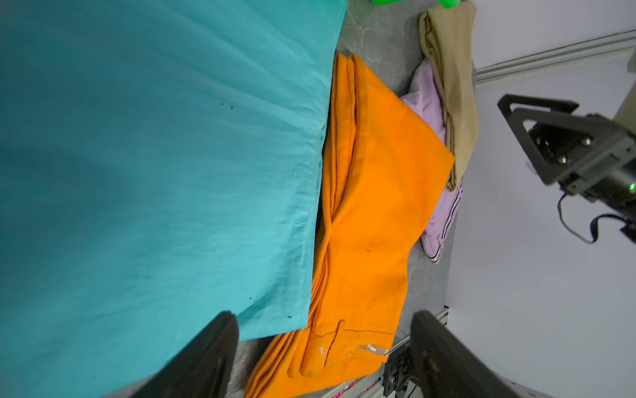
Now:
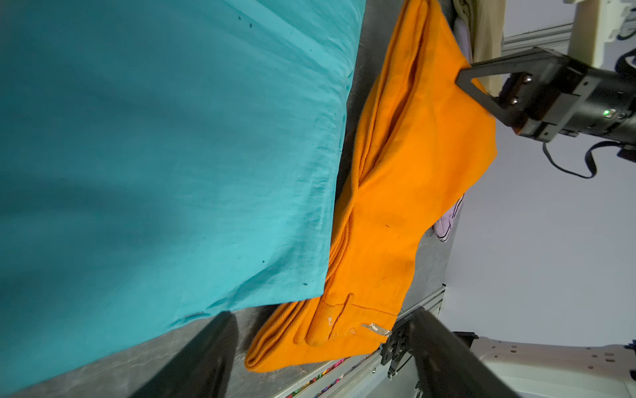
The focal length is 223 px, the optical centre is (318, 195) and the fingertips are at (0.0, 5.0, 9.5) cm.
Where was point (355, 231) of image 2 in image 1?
[334, 263]
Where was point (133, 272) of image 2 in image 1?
[133, 316]
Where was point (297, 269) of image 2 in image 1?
[282, 303]
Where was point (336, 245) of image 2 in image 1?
[317, 278]
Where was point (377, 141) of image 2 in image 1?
[342, 178]
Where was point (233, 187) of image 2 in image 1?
[220, 236]
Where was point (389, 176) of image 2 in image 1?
[360, 205]
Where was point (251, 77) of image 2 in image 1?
[234, 145]
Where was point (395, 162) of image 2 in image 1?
[360, 192]
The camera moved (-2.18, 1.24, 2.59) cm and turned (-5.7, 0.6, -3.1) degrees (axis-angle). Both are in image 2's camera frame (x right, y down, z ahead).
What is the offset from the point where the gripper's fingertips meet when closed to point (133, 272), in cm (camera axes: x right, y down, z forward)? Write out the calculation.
Match in image 1: (133, 316)
Lens distortion: small
Corrected for the turn = (133, 316) rotated by (5.7, -0.6, 3.1) degrees = (132, 280)
Parallax in y = 280 - 272 = 8 px, too small to triangulate
Depth ~ 11.5 cm
Right of the camera ~ -9.6 cm
Down from the camera ~ 3.7 cm
Offset = (right, down, depth) - fingertips = (-9.6, 3.7, 11.5) - (0.0, 5.0, 9.5) = (-9.6, -1.3, 2.0) cm
Would the fingertips close on that exact spot? no
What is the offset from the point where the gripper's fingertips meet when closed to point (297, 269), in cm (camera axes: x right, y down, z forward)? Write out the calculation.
Match in image 1: (282, 303)
Lens distortion: small
Corrected for the turn = (282, 303) rotated by (5.7, -0.6, 3.1) degrees = (276, 275)
Parallax in x = 276 - 297 = -21 px
Pixels from centre = 276 - 318 = -42 px
Depth = (focal length * move right - pixels from centre * move ahead) / parallax = (223 * (-2.18) - (-42) * 2.59) / (-21) = (-486.14 - (-108.78)) / (-21) = -377.36 / (-21) = 18.0 cm
Right of the camera ~ -1.7 cm
Down from the camera ~ 5.6 cm
Offset = (right, down, depth) - fingertips = (-1.7, 5.6, 18.0) - (0.0, 5.0, 9.5) = (-1.7, 0.6, 8.5) cm
Would the fingertips close on that exact spot? no
